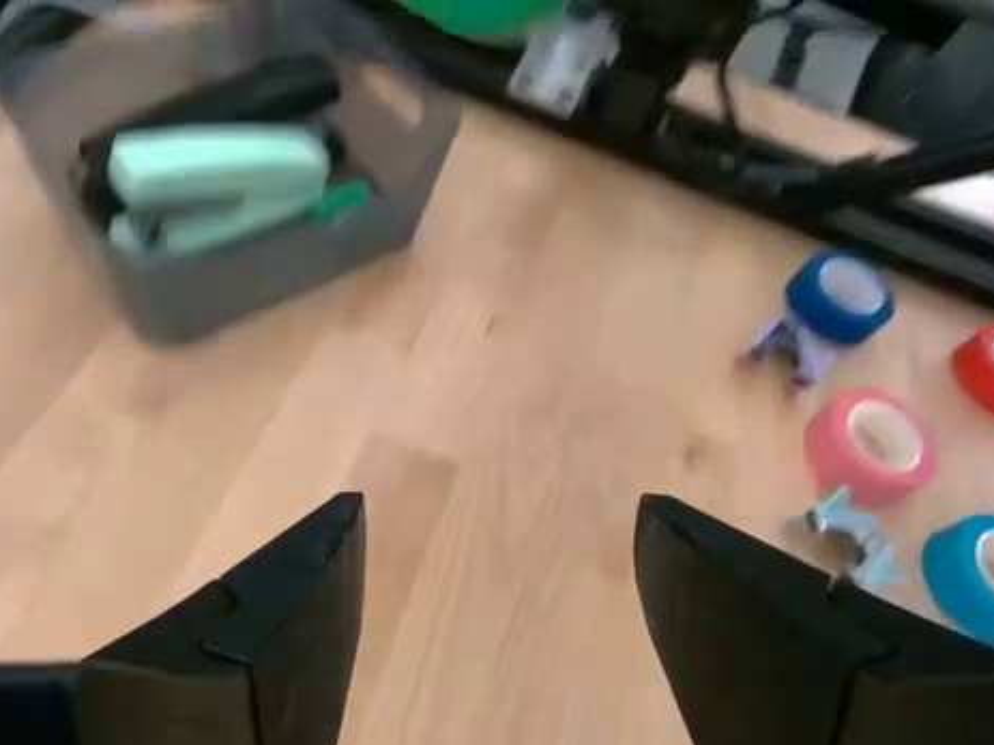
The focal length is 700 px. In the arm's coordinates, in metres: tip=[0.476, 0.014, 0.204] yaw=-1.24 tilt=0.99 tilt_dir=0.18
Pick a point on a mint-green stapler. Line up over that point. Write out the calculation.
Mint-green stapler: pixel (215, 166)
Spot straight below the gripper: (348, 739)
Gap right in the image ≈ -0.090 m
Gap up in the image ≈ 0.246 m
Image right, in the arm's axes = (cos(yaw), sin(yaw)) = (cos(-1.24), sin(-1.24)) = (0.325, -0.946)
Image up, in the arm's axes = (-sin(yaw), cos(yaw)) = (0.946, 0.325)
Move = gap right * image right + gap up * image up = -0.090 * (0.325, -0.946) + 0.246 * (0.946, 0.325) = (0.203, 0.165) m
New position = tip + move = (0.476, 0.014) + (0.203, 0.165) = (0.679, 0.179) m
Distance to move = sqrt(0.203^2 + 0.165^2) = 0.262 m
Already lined up (within 0.02 m)? 0.262 >= 0.02, so no
